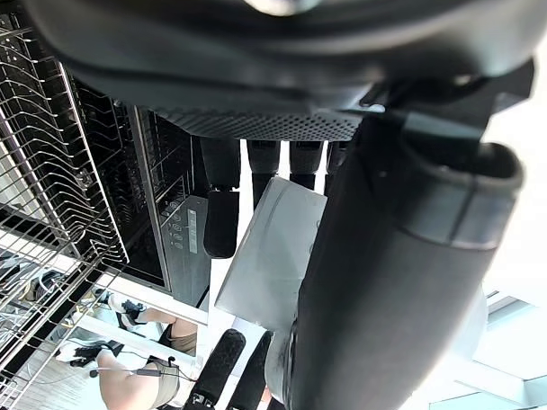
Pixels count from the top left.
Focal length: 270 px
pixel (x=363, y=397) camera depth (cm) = 6.5
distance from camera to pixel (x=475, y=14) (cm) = 3.4
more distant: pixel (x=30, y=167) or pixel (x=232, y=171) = pixel (x=30, y=167)
